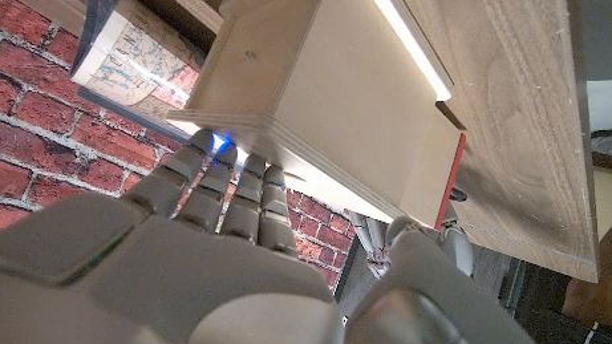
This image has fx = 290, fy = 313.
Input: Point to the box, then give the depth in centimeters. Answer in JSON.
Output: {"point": [341, 88], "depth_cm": 14.3}
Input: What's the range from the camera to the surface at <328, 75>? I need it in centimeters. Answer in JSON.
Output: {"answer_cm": 13.6}
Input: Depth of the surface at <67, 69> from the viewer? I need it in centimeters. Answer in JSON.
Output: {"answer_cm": 56.7}
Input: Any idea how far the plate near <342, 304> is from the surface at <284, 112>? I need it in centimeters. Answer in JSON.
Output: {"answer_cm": null}
